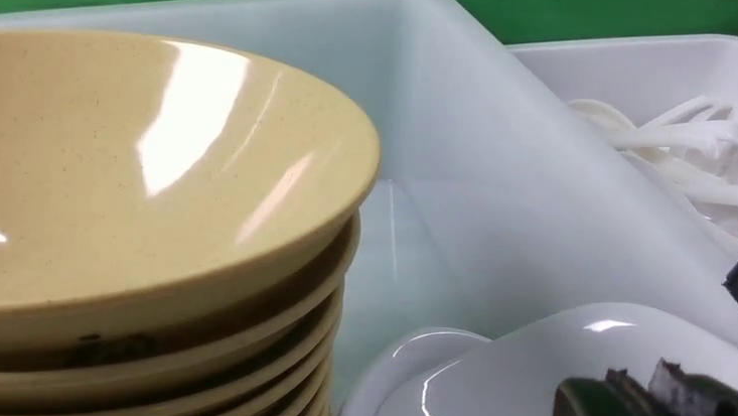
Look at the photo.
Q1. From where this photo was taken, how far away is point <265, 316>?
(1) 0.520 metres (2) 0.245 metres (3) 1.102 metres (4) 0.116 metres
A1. 2

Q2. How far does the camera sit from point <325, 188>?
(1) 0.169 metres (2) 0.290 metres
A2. 2

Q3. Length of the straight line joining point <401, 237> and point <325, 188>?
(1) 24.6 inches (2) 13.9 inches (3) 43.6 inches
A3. 2

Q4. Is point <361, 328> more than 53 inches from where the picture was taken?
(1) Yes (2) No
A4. 2

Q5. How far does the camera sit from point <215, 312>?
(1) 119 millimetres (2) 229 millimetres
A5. 2

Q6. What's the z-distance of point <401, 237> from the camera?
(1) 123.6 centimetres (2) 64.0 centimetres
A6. 2

